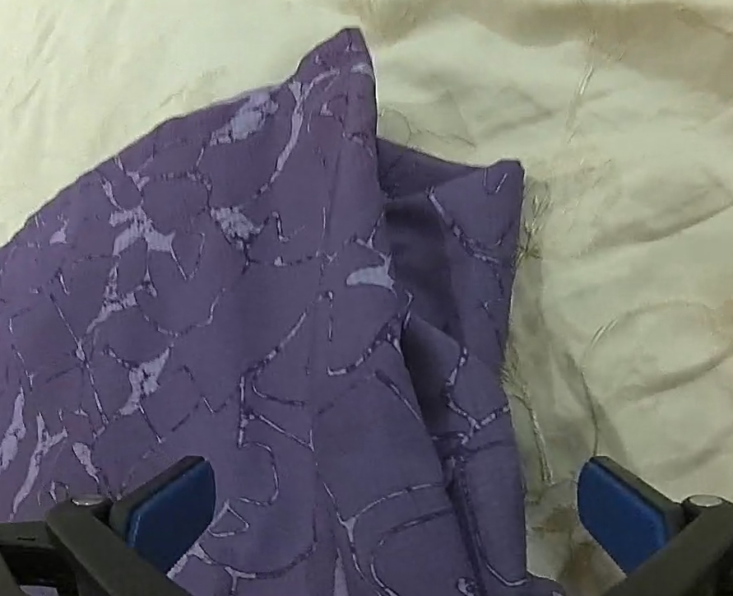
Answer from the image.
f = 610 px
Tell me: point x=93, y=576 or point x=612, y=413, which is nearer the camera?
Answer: Point x=93, y=576
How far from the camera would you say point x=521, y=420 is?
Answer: 17.5 cm
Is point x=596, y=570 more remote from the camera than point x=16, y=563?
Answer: Yes
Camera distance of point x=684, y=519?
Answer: 8.5 cm
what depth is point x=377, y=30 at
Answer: 26.3 cm
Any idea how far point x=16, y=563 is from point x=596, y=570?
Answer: 14.1 cm
